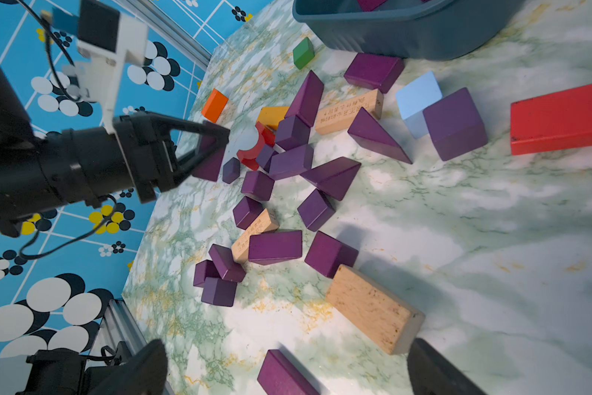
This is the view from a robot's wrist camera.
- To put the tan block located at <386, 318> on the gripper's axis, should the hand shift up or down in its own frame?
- In gripper coordinates, pointing straight at the tan block located at <386, 318> requires the gripper to move down.
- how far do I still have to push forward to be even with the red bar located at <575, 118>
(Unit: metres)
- Ignoring sideways offset, the red bar located at <575, 118> is ahead of the fingertips along the approach axis by 0.087 metres.
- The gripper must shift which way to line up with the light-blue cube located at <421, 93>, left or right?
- The light-blue cube located at <421, 93> lies to the gripper's right.
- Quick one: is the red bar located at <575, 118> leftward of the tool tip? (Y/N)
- N
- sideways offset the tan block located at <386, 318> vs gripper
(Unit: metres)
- The horizontal offset in the image from the tool tip to the tan block located at <386, 318> is 0.067 metres to the right.
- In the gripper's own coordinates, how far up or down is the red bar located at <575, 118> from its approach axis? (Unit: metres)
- In the gripper frame, the vertical correction needed to align with the red bar located at <575, 118> is 0.069 metres up.
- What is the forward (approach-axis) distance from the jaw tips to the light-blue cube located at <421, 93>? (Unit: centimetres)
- Ignoring sideways offset, the light-blue cube located at <421, 93> is ahead of the fingertips along the approach axis by 15.0 centimetres.
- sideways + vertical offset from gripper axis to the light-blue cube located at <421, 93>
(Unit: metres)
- In gripper coordinates, pointing the fingers straight at the light-blue cube located at <421, 93> calls for a shift of 0.107 metres to the right and 0.077 metres up.
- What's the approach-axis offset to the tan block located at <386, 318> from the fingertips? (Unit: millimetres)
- The forward distance from the fingertips along the tool axis to the tan block located at <386, 318> is 52 millimetres.
